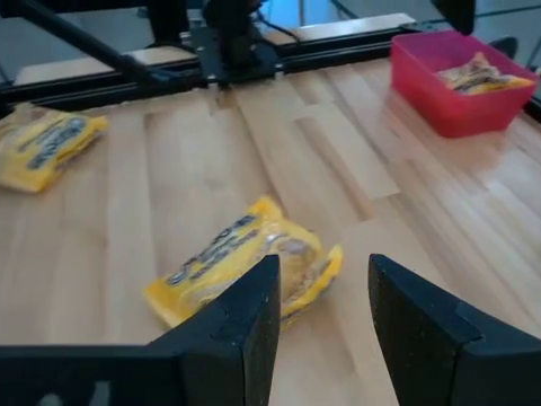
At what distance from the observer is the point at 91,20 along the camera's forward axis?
0.866m

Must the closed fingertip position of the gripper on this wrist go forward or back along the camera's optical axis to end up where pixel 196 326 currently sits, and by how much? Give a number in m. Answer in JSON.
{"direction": "back", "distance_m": 0.044}

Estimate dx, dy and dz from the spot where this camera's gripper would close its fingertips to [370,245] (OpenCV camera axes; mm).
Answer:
(82, 23, 249)

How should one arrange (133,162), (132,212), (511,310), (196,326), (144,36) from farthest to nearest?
1. (144,36)
2. (133,162)
3. (132,212)
4. (511,310)
5. (196,326)

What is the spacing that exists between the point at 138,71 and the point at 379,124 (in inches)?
14.20

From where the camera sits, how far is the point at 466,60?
0.534 m

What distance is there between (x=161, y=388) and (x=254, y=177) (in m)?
0.403

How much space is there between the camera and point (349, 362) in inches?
10.98

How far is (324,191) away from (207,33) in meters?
0.426

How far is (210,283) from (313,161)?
0.729 feet

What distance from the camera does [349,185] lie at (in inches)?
16.46

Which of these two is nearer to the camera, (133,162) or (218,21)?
(133,162)

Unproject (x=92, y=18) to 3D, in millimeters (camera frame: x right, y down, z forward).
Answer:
(-414, -433, 879)

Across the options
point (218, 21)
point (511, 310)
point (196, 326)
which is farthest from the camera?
point (218, 21)

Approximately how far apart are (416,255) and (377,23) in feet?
1.883

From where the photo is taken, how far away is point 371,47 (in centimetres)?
63.2

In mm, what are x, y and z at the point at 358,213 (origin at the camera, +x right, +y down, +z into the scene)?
(96, 11, 387)

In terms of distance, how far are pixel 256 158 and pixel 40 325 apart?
27.8 centimetres

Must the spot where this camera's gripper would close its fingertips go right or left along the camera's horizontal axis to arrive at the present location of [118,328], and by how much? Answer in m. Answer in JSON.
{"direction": "left", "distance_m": 0.144}

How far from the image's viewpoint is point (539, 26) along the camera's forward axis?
9.062ft

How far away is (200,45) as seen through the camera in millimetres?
633

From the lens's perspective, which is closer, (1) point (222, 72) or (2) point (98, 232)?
(2) point (98, 232)

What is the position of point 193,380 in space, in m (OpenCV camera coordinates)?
(-0.008, 0.018, 0.038)

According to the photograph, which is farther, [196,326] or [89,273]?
[89,273]

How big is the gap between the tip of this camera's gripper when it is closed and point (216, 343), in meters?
0.057

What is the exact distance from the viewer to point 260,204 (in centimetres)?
35.3

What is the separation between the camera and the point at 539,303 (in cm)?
30.2
